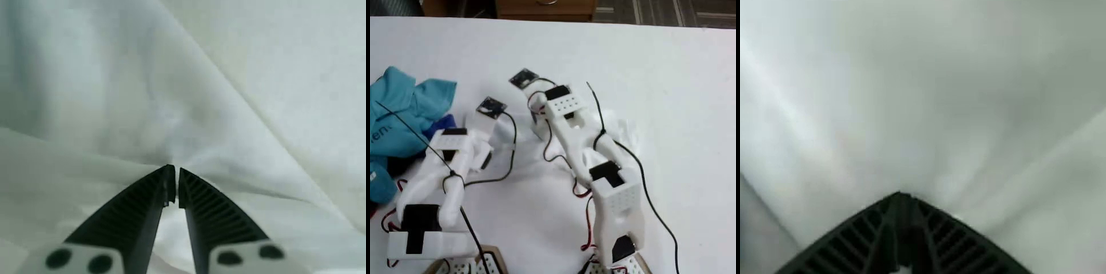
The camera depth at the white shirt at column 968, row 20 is four inches.
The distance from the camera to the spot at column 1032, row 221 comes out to five inches.
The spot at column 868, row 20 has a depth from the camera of four inches.
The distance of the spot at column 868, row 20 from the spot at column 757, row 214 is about two inches.
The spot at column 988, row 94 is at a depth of four inches.
